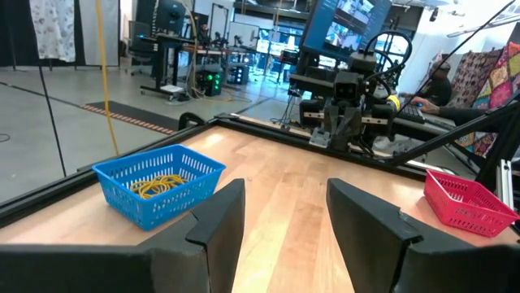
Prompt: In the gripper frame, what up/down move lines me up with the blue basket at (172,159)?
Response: Down by 0.117 m.

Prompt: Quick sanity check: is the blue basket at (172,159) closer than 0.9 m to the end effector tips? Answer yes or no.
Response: Yes.

